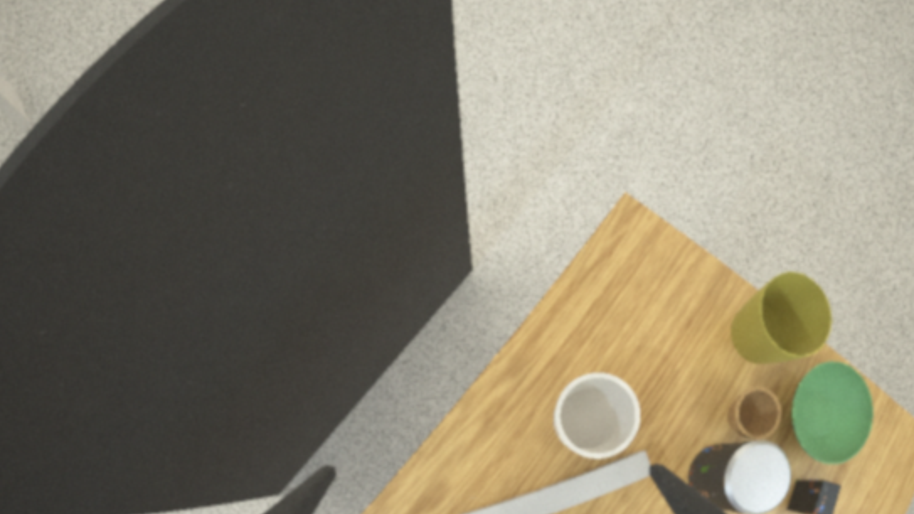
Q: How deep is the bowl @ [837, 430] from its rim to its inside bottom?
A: 0.034 m
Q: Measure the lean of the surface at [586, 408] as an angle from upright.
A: 90 deg
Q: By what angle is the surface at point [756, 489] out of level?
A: 0 deg
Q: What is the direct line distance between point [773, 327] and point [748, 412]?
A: 0.111 m
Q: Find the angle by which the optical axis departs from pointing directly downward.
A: 20 deg
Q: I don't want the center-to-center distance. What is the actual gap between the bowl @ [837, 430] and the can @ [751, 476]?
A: 0.059 m
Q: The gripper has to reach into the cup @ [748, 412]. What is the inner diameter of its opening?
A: 0.051 m
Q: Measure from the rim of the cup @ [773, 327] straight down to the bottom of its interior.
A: 0.094 m
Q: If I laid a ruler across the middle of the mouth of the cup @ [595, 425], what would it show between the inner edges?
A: 0.076 m
